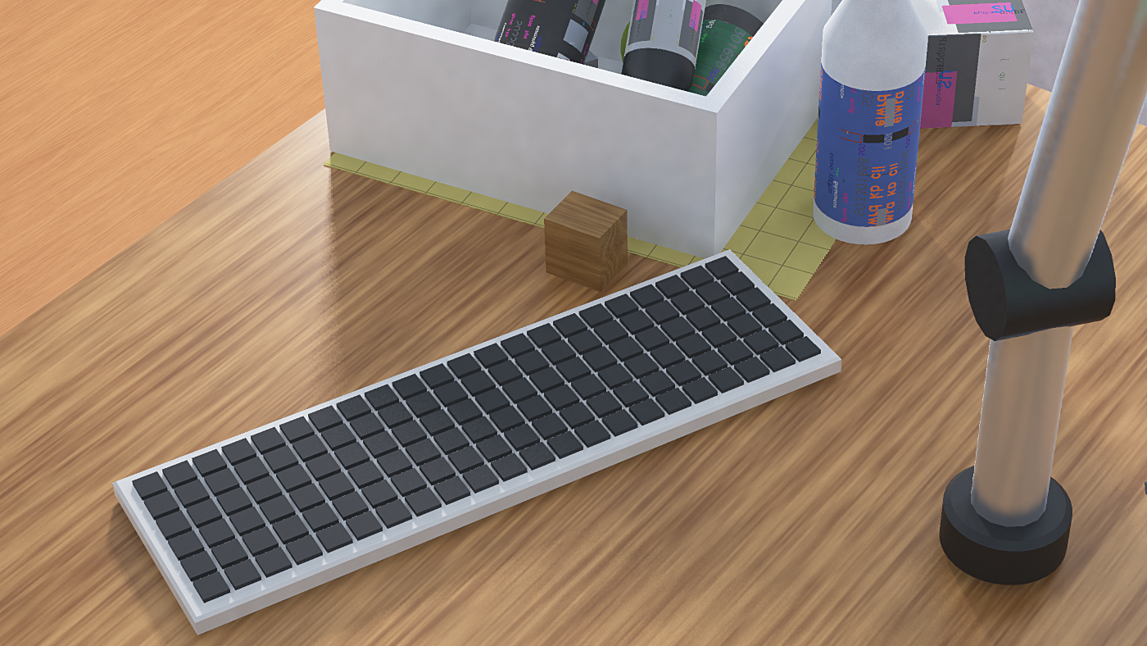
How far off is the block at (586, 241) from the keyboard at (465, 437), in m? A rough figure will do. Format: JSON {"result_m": 0.2}
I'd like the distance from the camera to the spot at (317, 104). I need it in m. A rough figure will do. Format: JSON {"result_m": 3.1}
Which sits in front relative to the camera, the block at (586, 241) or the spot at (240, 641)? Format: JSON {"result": "spot at (240, 641)"}
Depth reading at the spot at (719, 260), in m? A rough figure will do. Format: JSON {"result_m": 1.5}
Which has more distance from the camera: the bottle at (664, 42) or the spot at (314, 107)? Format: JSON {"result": "spot at (314, 107)"}
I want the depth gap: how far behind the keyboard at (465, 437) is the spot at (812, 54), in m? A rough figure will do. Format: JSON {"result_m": 0.2}
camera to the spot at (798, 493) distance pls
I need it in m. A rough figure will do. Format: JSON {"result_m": 1.3}
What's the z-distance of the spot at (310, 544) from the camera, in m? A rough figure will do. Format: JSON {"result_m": 1.3}
